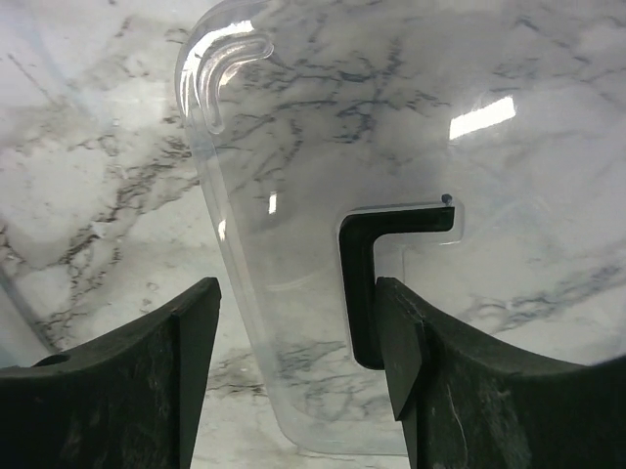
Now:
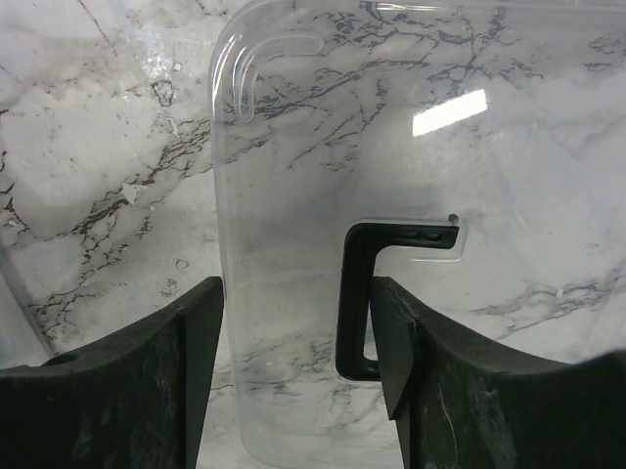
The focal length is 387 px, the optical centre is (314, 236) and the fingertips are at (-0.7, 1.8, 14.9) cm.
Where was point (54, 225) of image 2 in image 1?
[43, 257]
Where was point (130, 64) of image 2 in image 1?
[77, 124]
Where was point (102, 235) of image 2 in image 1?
[82, 265]
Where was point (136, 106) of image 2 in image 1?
[89, 157]
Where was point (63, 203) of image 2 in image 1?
[47, 239]
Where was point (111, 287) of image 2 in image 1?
[99, 307]
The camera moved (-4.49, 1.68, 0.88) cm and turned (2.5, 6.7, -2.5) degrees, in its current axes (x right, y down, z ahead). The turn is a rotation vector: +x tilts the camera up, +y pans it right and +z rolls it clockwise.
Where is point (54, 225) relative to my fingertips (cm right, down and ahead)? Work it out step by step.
Same point in image 1: (43, 257)
Lens distortion: small
With the camera's turn undone = (43, 257) rotated by (-2.5, -6.7, 2.5) degrees = (-33, 263)
Shift in x = -33 − 54 = -87 px
Pixels from centre = -33 − 314 = -347 px
Depth = (focal length × move right − pixels from centre × move ahead) / shift = (387 × (-4.49) − (-347) × 0.88) / (-87) = (-1737.63 − (-305.36)) / (-87) = -1432.27 / (-87) = 16.5 cm
Right of the camera ≈ -11.3 cm
Down from the camera ≈ -0.5 cm
Offset = (right, down, depth) − fingertips = (-11.3, -0.5, 16.5) − (-0.7, 1.8, 14.9) = (-10.6, -2.3, 1.6) cm
Is that point where the fingertips would close? no
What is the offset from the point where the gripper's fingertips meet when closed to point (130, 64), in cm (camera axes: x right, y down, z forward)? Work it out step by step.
Same point in image 1: (77, 124)
Lens distortion: small
With the camera's turn undone = (77, 124) rotated by (-2.5, -6.7, 2.5) degrees = (19, 122)
Shift in x = 19 − 130 = -111 px
Pixels from centre = 19 − 314 = -295 px
Depth = (focal length × move right − pixels from centre × move ahead) / shift = (387 × (-4.49) − (-295) × 0.88) / (-111) = (-1737.63 − (-259.6)) / (-111) = -1478.03 / (-111) = 13.3 cm
Right of the camera = (x − centre x) × depth / focal length = (130 − 314) × 13.3 / 387 = -6.3 cm
Down from the camera = (y − centre y) × depth / focal length = (64 − 236) × 13.3 / 387 = -5.9 cm
Offset = (right, down, depth) − fingertips = (-6.3, -5.9, 13.3) − (-0.7, 1.8, 14.9) = (-5.6, -7.7, -1.6) cm
Is that point where the fingertips would close? no
